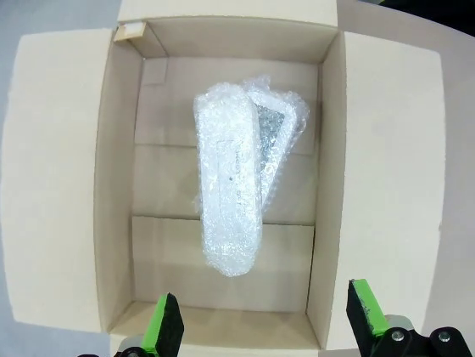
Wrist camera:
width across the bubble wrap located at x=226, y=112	5.2cm.
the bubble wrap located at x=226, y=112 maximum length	17.3cm.
